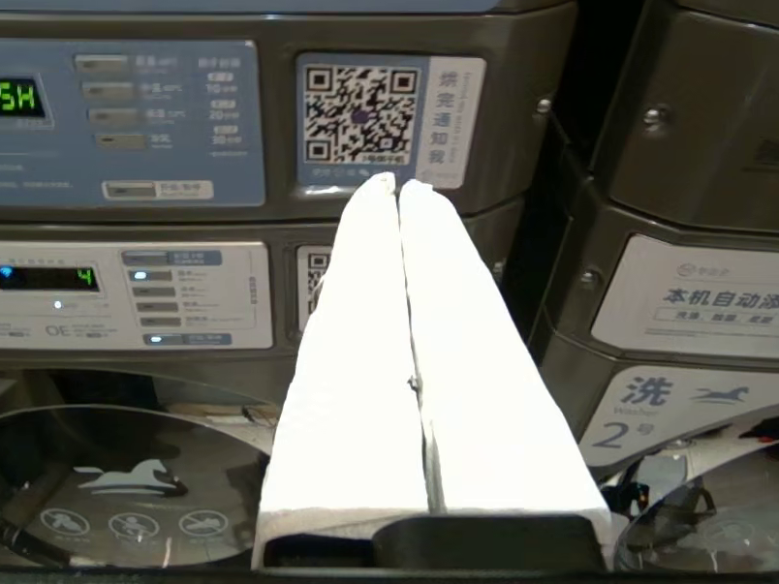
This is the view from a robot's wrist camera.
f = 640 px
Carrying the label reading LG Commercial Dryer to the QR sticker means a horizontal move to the left in the frame.
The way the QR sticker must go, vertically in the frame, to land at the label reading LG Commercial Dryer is down.
